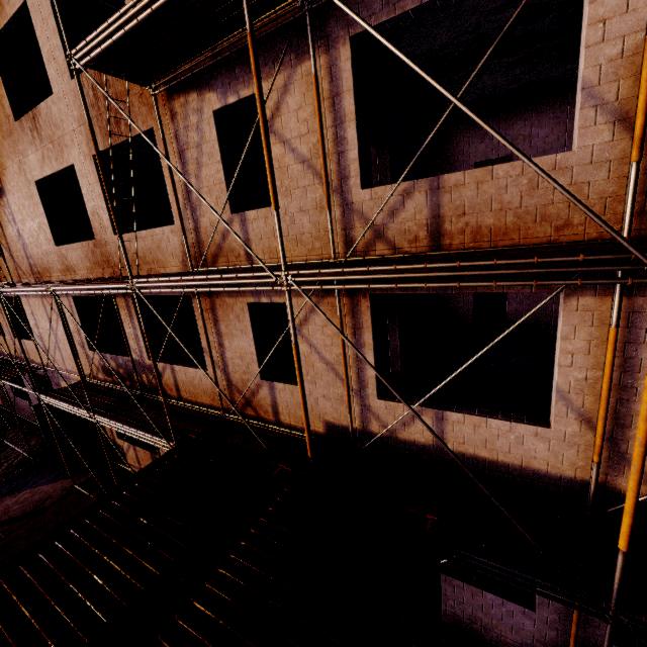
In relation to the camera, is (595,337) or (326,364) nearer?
(595,337)

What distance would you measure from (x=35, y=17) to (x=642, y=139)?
13632 mm

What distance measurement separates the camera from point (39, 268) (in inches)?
506

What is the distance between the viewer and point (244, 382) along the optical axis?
8.55 meters

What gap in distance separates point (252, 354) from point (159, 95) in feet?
20.3

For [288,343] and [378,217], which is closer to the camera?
[378,217]

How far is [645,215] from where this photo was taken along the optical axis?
3904mm

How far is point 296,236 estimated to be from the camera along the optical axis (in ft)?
21.2

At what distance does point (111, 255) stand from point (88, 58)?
5.72 metres

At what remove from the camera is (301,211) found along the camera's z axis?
246 inches

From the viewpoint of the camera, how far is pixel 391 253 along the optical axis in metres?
5.59

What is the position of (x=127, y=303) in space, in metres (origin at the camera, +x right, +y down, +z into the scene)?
(-6.24, -0.63, 10.32)

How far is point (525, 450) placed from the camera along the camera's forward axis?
5.40 metres

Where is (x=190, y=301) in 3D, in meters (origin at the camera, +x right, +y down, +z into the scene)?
(-7.00, -1.14, 17.03)

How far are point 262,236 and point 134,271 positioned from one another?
16.8ft

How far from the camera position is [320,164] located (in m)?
5.77

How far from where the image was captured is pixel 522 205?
176 inches

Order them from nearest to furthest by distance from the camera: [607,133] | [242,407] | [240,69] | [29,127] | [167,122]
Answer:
[607,133]
[240,69]
[167,122]
[242,407]
[29,127]

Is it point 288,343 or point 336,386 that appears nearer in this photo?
point 336,386

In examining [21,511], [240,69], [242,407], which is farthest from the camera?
[21,511]

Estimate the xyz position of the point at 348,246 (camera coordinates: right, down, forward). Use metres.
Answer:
(0.46, -1.42, 5.96)

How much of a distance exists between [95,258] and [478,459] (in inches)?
478

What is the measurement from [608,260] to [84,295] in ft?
46.5
